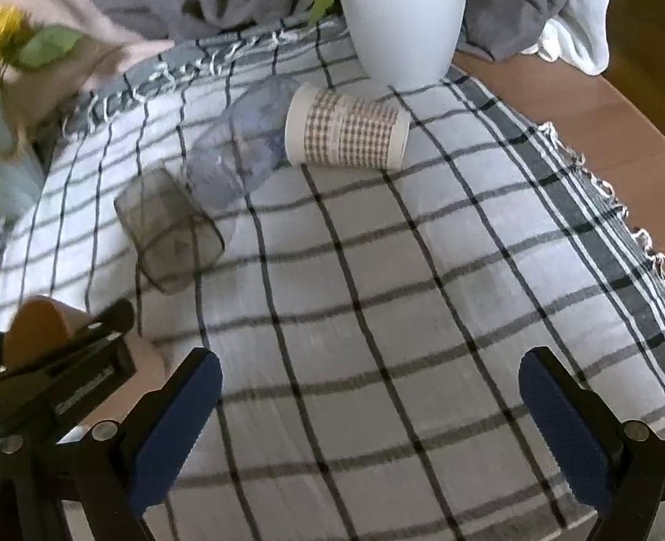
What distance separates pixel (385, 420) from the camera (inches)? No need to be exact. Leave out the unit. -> 9
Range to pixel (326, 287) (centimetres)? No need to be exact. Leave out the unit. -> 27
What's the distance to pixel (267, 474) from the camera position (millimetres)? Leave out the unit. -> 213
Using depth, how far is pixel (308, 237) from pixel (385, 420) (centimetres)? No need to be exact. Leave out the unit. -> 15
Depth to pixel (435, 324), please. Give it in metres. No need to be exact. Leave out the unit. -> 0.24
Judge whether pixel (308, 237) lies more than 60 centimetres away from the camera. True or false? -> false
